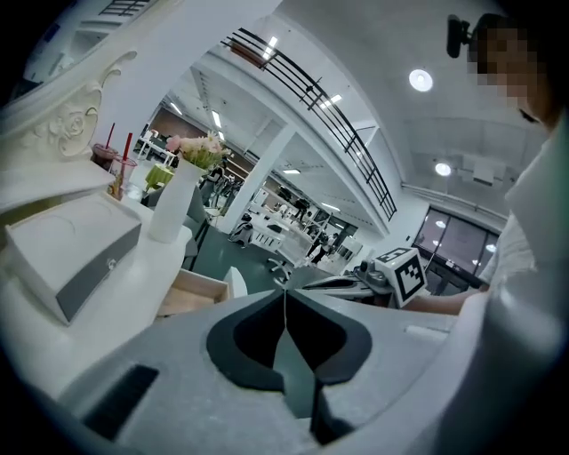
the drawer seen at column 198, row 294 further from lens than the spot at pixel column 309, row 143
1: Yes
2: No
2
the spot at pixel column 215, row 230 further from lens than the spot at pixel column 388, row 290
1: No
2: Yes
2
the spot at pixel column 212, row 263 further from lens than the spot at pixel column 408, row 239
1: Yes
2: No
2
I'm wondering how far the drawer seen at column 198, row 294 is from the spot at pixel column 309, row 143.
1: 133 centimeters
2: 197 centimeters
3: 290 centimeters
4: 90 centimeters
3
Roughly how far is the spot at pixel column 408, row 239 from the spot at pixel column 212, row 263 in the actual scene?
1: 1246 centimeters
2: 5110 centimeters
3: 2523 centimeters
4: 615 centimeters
4
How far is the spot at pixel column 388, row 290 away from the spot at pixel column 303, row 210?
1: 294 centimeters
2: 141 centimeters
1
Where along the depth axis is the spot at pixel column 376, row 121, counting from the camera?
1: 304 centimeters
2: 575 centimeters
1
